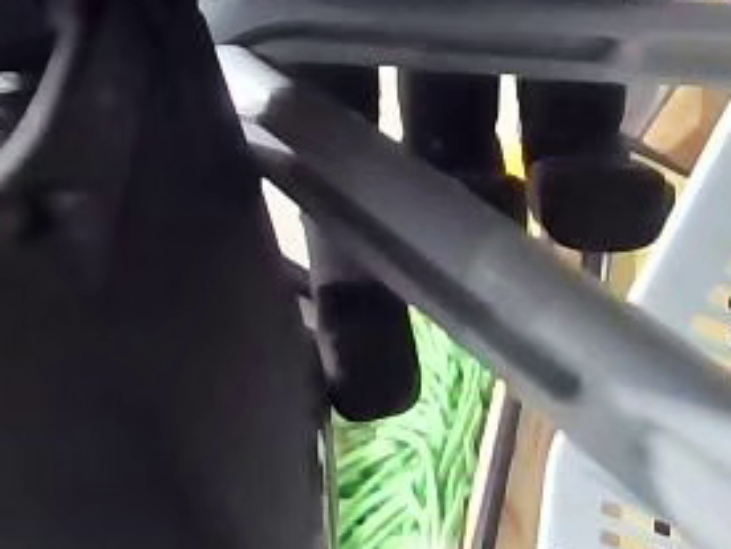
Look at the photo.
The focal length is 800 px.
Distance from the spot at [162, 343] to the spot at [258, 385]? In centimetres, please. About 1.6 centimetres, straight-line.
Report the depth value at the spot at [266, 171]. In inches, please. About 3.4 inches from the camera.
